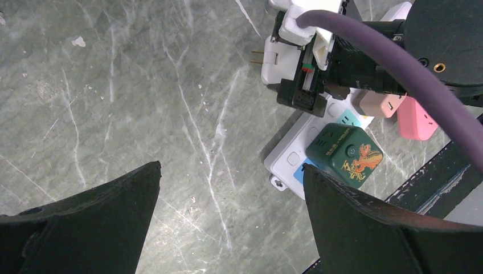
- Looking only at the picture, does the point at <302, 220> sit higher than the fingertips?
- No.
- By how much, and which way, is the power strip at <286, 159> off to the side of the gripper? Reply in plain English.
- The lateral offset of the power strip at <286, 159> from the gripper fingertips is 63 millimeters to the right.
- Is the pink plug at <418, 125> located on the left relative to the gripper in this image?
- No
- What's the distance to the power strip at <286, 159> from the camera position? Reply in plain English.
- The image puts the power strip at <286, 159> at a depth of 314 millimeters.
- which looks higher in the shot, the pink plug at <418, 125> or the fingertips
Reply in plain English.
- In the shot, the pink plug at <418, 125> appears higher than the fingertips.
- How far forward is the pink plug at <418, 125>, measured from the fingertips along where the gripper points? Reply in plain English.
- For the fingertips to be even with the pink plug at <418, 125>, the arm must advance 143 millimeters.
